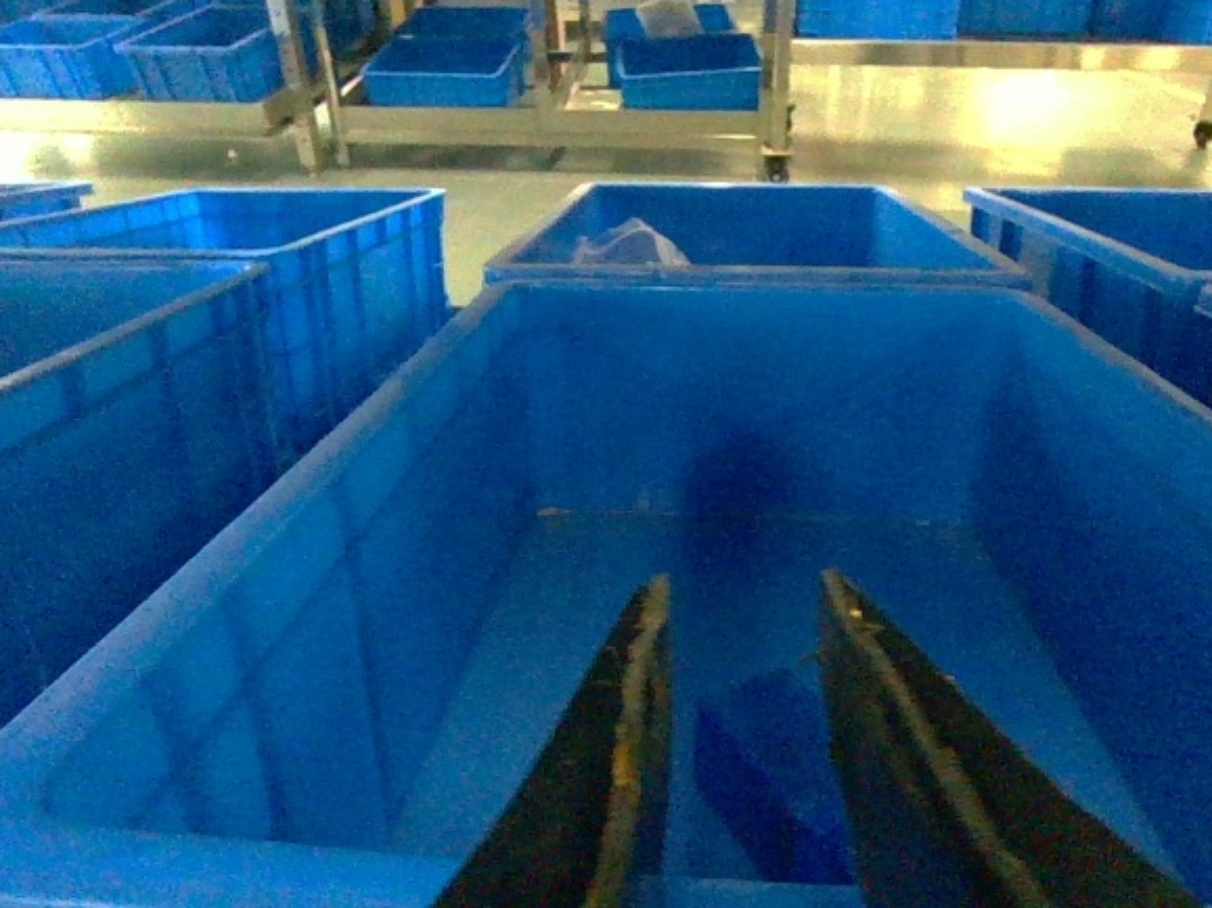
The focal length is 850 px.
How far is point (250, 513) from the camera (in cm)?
23.7
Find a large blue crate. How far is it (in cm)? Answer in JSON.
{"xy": [844, 233], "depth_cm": 94.0}
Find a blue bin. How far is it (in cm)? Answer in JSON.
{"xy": [124, 383], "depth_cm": 41.3}
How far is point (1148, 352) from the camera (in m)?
0.555
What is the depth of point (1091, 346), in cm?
39.2
